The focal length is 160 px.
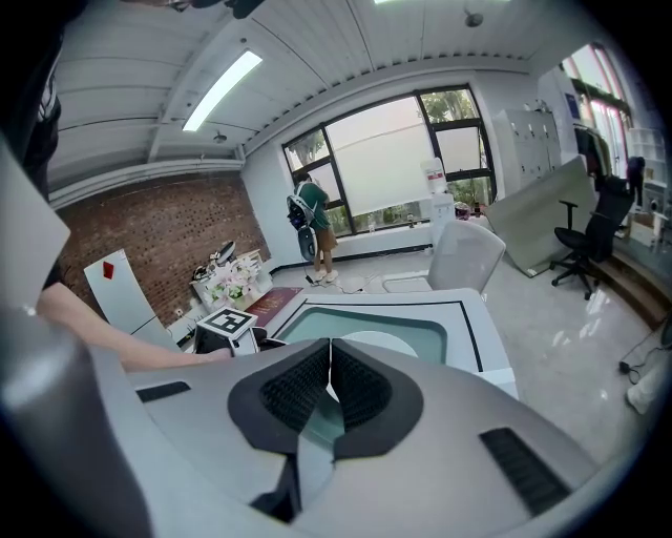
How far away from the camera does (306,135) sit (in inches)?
100.72

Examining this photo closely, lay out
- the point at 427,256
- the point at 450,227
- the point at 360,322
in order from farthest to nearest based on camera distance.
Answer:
the point at 427,256
the point at 450,227
the point at 360,322

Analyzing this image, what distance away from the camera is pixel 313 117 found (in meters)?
2.140

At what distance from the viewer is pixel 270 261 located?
3.722 m

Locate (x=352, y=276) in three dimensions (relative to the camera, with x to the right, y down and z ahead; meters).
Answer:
(0.278, 0.202, 2.391)

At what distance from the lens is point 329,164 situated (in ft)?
8.881

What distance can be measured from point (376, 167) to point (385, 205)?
2.250ft

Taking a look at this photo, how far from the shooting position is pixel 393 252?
2.646 metres

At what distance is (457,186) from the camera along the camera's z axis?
2120 mm

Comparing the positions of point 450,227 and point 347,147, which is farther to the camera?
point 347,147

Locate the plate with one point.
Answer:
(384,345)

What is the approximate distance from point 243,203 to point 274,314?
3707 millimetres

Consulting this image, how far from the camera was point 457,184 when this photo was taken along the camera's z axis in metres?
2.104

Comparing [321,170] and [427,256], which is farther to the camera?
[321,170]

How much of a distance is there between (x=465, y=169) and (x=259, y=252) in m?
4.426

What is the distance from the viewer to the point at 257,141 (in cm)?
252.6

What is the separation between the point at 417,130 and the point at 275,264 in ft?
13.245

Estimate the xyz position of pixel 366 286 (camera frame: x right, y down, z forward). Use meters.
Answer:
(0.431, 0.297, 2.034)
